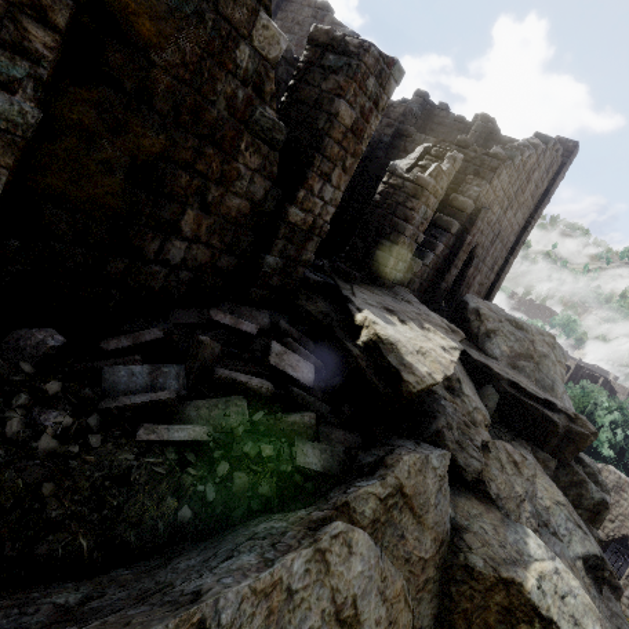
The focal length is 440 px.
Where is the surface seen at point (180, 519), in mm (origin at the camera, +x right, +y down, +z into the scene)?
(-1358, 2117, 4813)

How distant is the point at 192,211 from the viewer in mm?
6780

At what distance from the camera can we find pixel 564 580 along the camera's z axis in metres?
7.07

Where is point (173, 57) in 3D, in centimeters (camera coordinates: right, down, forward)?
(-165, -308, 543)

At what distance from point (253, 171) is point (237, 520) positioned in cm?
509

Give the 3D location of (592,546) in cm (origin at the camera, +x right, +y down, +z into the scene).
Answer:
(649, 540, 970)

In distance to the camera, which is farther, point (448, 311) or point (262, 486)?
point (448, 311)

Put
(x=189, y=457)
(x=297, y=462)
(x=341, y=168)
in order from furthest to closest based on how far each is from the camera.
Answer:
(x=341, y=168) → (x=297, y=462) → (x=189, y=457)

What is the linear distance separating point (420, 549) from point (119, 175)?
6.37 m

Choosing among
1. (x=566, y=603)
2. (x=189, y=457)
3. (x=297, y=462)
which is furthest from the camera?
(x=566, y=603)

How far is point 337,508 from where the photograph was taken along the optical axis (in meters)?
5.11

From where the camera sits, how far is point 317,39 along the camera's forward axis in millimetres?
7806

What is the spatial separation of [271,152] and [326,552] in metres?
5.89

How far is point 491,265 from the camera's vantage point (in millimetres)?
22377

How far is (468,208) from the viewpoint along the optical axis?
50.5 ft

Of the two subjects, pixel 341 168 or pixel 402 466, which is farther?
pixel 341 168

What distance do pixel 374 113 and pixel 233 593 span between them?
7863 mm

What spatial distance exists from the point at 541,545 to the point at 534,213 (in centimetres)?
2009

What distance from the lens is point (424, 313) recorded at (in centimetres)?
1114

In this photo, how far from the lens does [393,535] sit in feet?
19.2

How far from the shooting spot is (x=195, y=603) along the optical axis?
314cm

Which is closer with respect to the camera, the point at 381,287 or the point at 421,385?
the point at 421,385

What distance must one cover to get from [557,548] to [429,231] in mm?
10516
